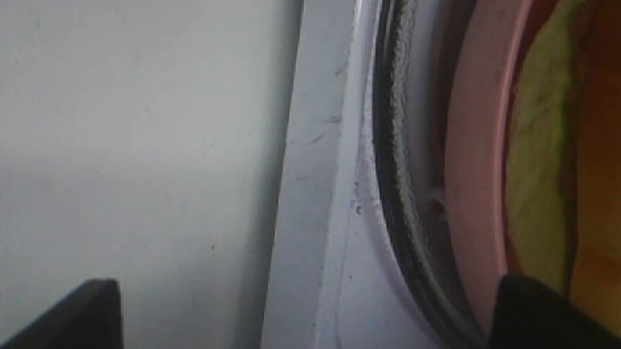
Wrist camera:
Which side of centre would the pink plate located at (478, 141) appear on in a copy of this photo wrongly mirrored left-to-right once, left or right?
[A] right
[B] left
[B] left
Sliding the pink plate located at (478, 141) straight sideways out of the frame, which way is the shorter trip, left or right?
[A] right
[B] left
[A] right
